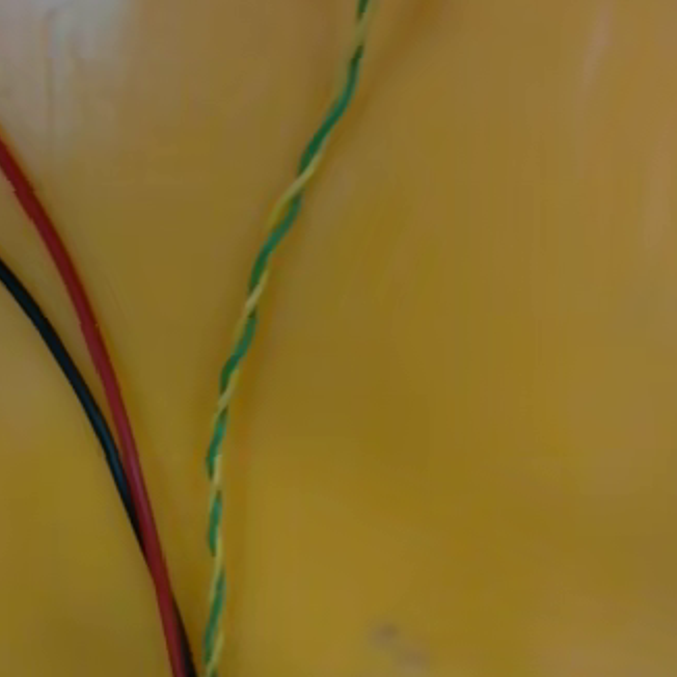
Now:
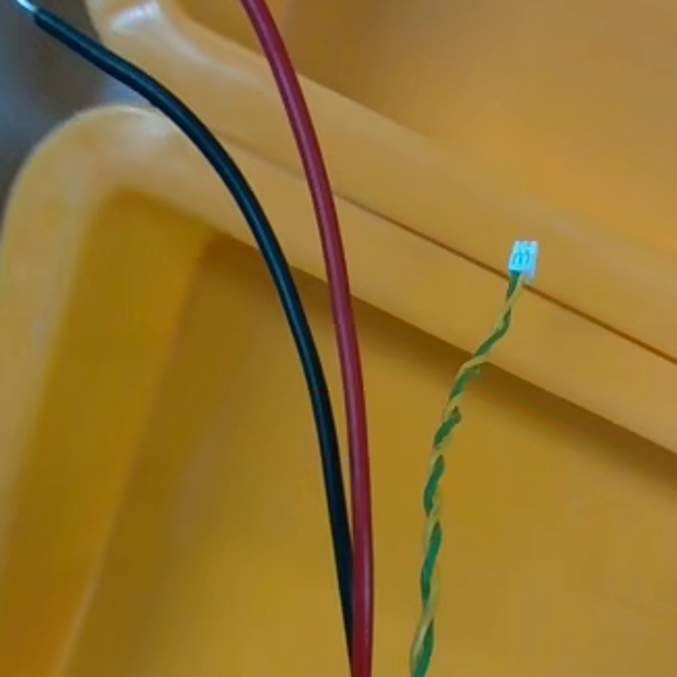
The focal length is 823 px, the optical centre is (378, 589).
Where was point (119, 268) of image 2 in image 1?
out of view
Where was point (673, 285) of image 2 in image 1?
out of view
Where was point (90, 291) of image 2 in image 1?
out of view
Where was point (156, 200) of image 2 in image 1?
out of view
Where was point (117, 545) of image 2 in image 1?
out of view
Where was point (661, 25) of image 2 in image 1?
out of view
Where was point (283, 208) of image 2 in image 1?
out of view
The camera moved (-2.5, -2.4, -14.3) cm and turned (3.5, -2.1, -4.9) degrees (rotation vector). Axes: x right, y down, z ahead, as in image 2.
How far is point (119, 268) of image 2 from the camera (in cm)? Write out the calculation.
Match in image 1: out of view, so can't triangulate
Estimated depth ≈ 17.8 cm
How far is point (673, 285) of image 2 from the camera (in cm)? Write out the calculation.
Match in image 1: out of view, so can't triangulate
Estimated depth ≈ 15.2 cm
